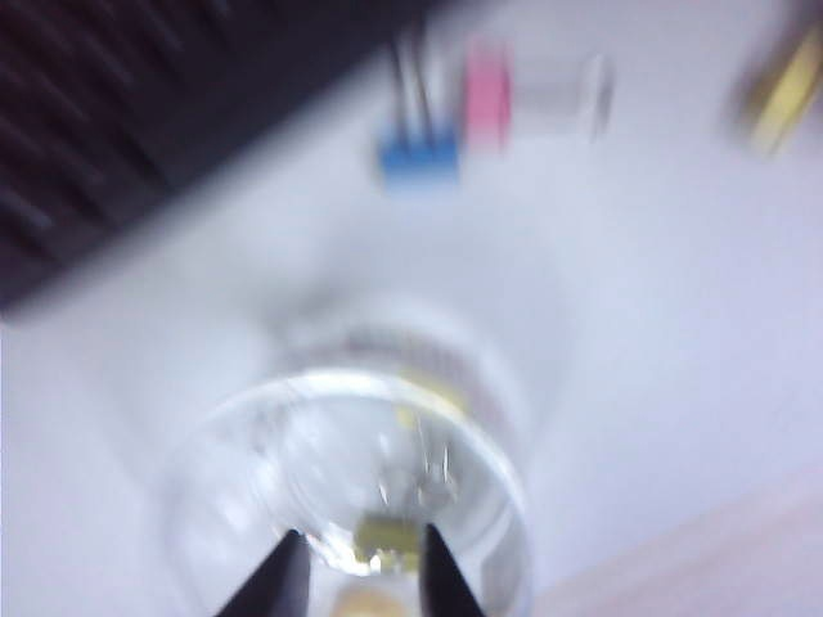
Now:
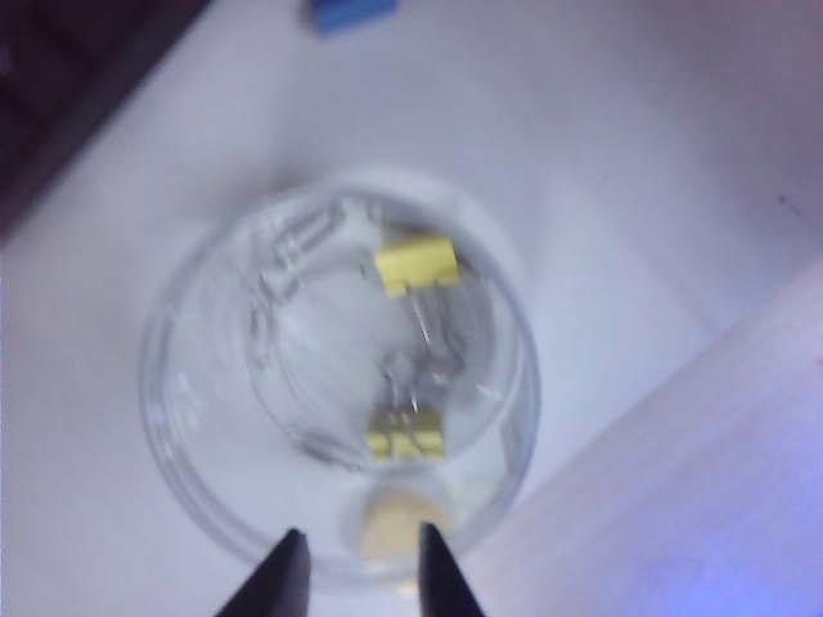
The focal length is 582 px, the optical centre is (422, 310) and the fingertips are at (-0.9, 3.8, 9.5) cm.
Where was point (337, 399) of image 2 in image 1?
[329, 498]
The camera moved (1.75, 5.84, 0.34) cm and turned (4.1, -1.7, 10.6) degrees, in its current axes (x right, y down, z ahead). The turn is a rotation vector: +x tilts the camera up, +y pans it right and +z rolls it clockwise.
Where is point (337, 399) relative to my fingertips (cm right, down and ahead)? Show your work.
In image 1: (329, 498)
Lens distortion: small
Corrected for the turn = (329, 498) rotated by (-4.1, 1.7, -10.6) degrees = (385, 557)
Disparity in y = 557 − 399 = 158 px
Pixels from centre = 557 − 310 = 247 px
Depth = (focal length × move down − pixels from centre × move ahead) ÷ disparity = (582 × 5.84 − 247 × 0.34) ÷ 158 = (3398.88 − 83.98) ÷ 158 = 3314.9 ÷ 158 = 21.0 cm
Right of the camera = (x − centre x) × depth ÷ focal length = (337 − 422) × 21.0 ÷ 582 = -3.1 cm
Down from the camera = (y − centre y) × depth ÷ focal length = (399 − 310) × 21.0 ÷ 582 = 3.2 cm
From the fingertips = (right, down, depth) − fingertips = (-3.1, 3.2, 21.0) − (-0.9, 3.8, 9.5) = (-2.2, -0.6, 11.5) cm
If I closed now, would that point be between the fingertips? no
